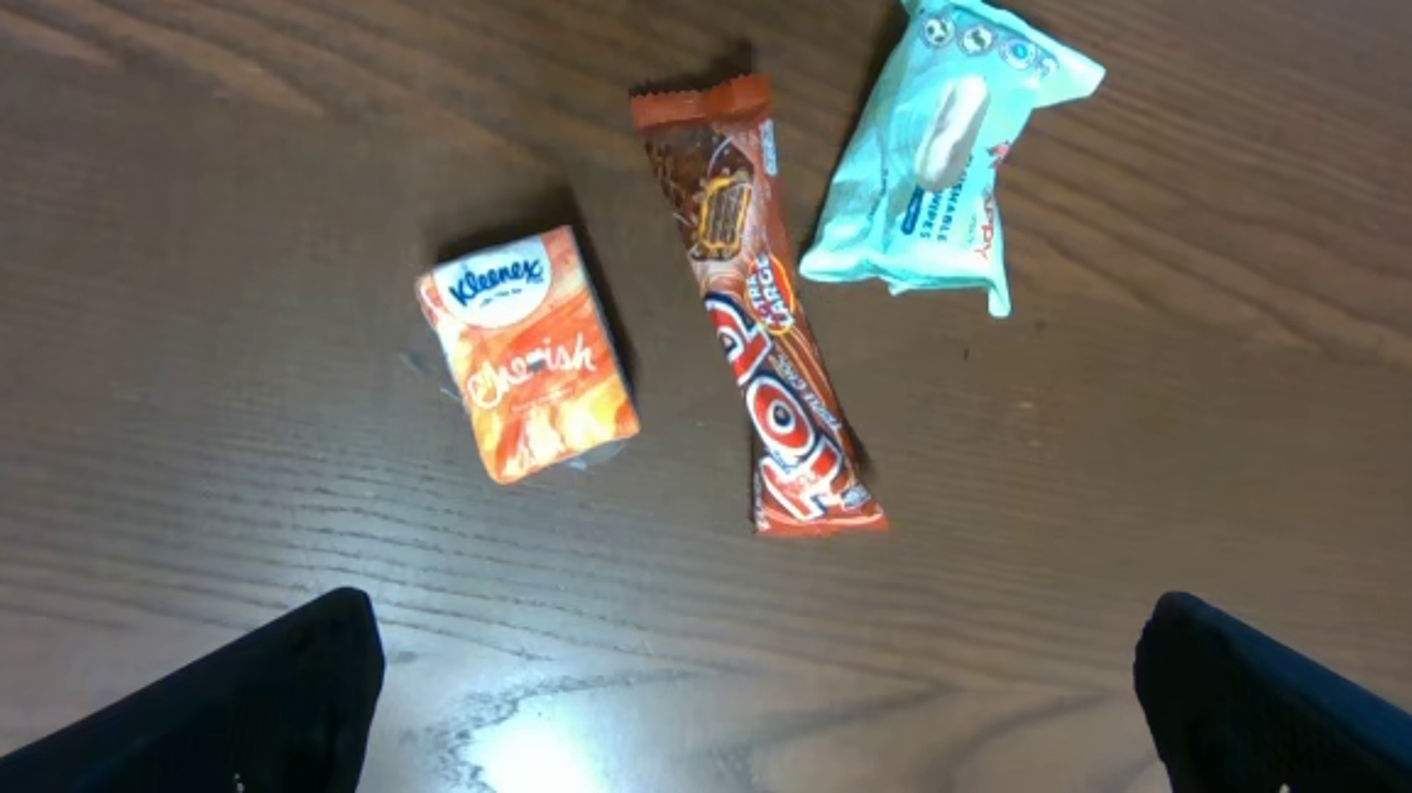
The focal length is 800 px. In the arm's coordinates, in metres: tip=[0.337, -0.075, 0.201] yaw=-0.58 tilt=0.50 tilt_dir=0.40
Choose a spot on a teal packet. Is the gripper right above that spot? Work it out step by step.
Teal packet: at (977, 69)
Going straight down, the gripper lands at: (598, 432)
Offset right in the picture ~ 0.131 m
Offset up in the picture ~ 0.127 m
Picture right, in the arm's axes = (cos(yaw), sin(yaw)) = (cos(-0.58), sin(-0.58)) = (0.836, -0.548)
Picture up, in the arm's axes = (-sin(yaw), cos(yaw)) = (0.548, 0.836)
Move = offset right * picture right + offset up * picture up = 0.131 * (0.836, -0.548) + 0.127 * (0.548, 0.836) = (0.179, 0.034) m
New position = tip + move = (0.337, -0.075) + (0.179, 0.034) = (0.516, -0.041) m
Length of the move = sqrt(0.179**2 + 0.034**2) = 0.182 m
Lined up (within 0.02 m)? 0.182 >= 0.02, so no
